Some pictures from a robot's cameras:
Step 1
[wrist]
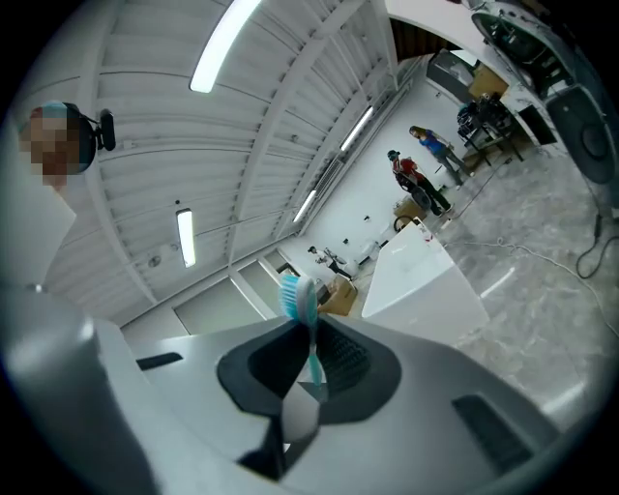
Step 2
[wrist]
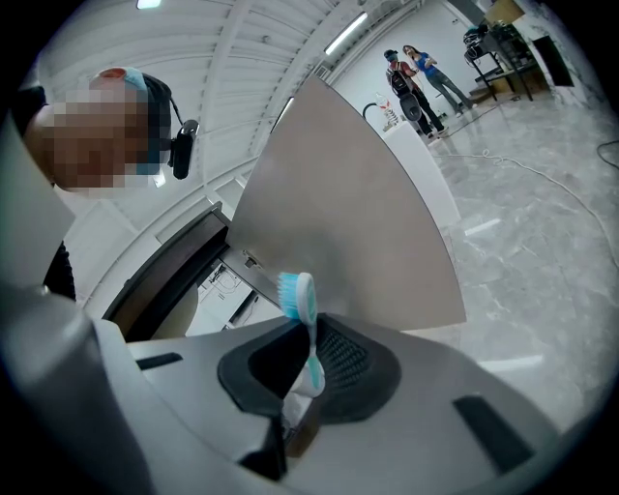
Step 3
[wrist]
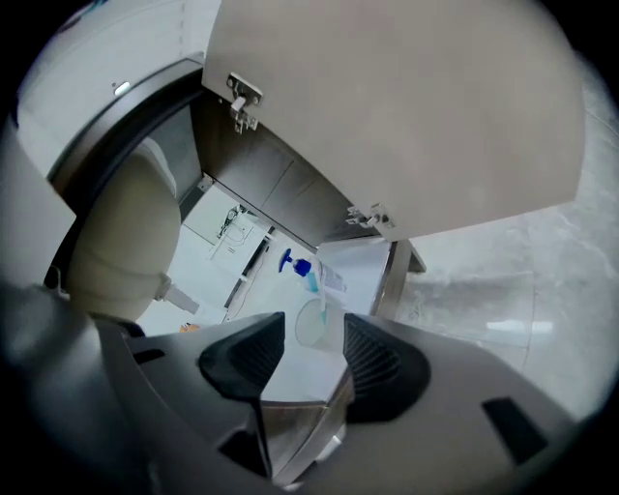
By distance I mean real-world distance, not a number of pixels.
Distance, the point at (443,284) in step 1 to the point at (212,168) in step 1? As the crow flies, the point at (443,284) in step 1 to the point at (212,168) in step 1 is 2.57 m.
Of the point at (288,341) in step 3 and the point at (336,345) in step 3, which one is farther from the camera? Of the point at (336,345) in step 3 and the point at (288,341) in step 3, the camera is farther from the point at (288,341) in step 3.
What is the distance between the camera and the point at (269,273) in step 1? Seen from the camera, the point at (269,273) in step 1 lies at a depth of 4.21 m.
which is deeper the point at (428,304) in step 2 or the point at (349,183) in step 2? Comparing how far the point at (428,304) in step 2 and the point at (349,183) in step 2 are from the camera, the farther is the point at (428,304) in step 2.
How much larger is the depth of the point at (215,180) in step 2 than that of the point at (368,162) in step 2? The difference in camera distance, the point at (215,180) in step 2 minus the point at (368,162) in step 2, is 3.19 m.
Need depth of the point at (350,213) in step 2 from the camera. The depth of the point at (350,213) in step 2 is 0.16 m.
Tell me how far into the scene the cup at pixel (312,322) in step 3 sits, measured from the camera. The cup at pixel (312,322) in step 3 is at a depth of 0.35 m.
